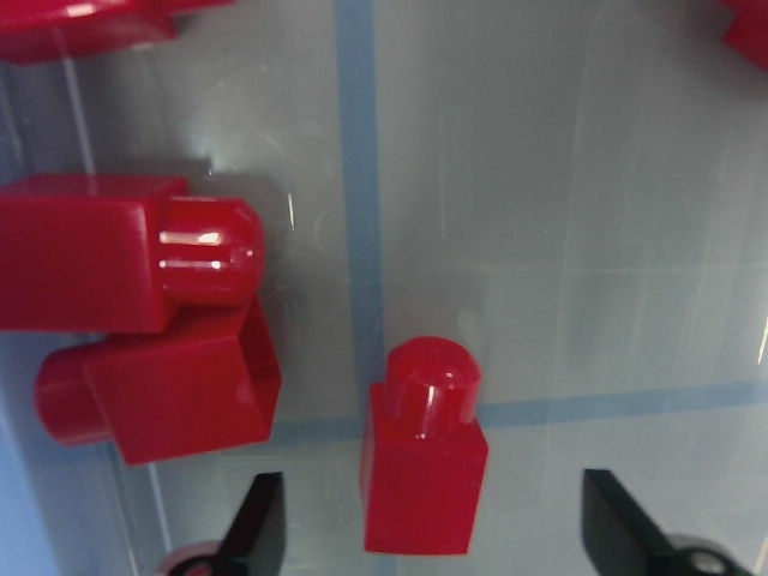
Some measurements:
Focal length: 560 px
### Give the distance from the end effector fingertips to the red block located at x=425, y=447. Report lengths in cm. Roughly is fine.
approx 2 cm

